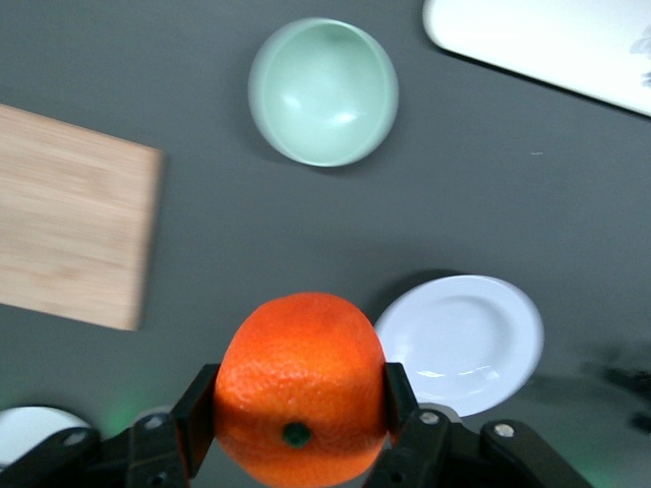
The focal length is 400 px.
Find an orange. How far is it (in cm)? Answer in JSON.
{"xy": [299, 404], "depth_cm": 12.5}
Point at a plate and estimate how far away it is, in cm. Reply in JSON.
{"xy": [464, 334], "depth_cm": 52.9}
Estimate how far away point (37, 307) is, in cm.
49.5
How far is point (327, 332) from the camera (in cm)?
13.9
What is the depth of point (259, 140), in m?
0.448
